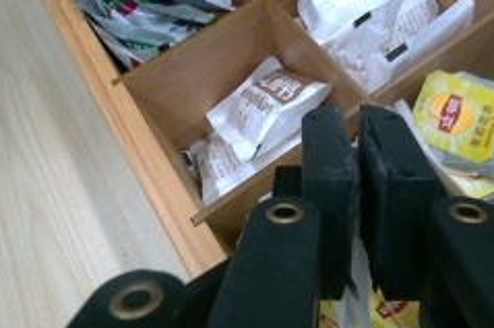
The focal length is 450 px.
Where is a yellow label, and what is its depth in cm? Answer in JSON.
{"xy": [459, 108], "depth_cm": 16.5}
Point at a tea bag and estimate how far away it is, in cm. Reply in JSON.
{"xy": [257, 116], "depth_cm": 18.3}
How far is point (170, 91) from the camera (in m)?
0.20
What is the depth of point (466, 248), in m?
0.06
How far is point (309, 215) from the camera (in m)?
0.07
